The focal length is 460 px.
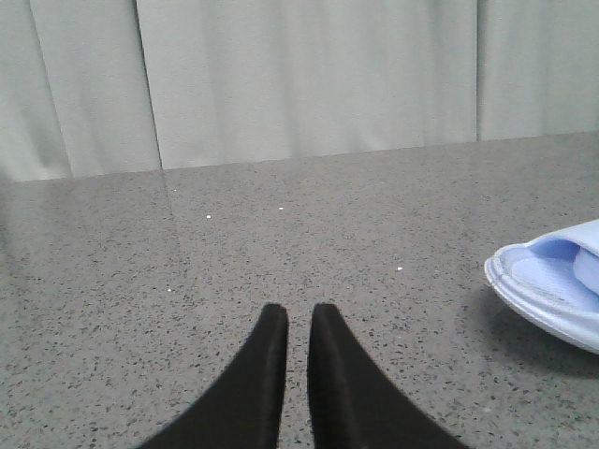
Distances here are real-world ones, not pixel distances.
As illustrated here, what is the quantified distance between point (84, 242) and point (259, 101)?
0.296 metres

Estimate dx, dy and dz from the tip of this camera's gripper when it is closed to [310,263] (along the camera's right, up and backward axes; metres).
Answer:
(0.008, -0.011, -0.237)

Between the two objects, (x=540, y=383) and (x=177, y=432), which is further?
(x=540, y=383)

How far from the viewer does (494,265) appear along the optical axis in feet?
0.831

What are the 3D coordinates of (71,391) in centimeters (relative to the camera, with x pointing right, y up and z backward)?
(-12.0, -9.7, -24.4)

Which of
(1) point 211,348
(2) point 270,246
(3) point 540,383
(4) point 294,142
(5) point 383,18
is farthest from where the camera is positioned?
(4) point 294,142

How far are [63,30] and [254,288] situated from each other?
0.442 m

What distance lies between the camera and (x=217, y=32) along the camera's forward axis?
22.69 inches

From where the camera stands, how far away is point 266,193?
1.677 ft

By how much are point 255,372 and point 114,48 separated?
59.1 cm

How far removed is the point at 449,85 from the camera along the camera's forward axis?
628 mm

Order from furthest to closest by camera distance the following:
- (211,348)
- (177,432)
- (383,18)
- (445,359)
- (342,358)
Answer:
(383,18), (211,348), (445,359), (342,358), (177,432)

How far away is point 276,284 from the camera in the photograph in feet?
1.076

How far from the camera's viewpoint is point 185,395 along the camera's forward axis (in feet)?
0.769

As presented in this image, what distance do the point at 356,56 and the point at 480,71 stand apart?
168mm

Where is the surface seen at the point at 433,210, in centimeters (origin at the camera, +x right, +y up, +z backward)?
(12.4, -0.5, -43.0)

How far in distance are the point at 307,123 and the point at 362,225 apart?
27.8cm

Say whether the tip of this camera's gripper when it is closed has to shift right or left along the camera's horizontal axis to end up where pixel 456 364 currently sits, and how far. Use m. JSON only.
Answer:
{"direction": "right", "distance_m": 0.081}

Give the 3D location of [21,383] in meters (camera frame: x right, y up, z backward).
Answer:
(-0.151, -0.096, -0.253)

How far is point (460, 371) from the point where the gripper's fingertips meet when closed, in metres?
0.152

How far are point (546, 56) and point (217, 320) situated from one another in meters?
0.576

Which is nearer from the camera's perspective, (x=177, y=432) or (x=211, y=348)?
(x=177, y=432)

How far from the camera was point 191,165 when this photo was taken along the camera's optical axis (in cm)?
64.0

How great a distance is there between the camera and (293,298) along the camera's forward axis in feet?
1.015

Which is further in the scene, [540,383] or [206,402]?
[540,383]

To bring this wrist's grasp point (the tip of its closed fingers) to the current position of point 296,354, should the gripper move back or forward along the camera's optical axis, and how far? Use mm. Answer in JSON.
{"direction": "forward", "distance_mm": 140}

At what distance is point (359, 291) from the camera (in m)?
0.311
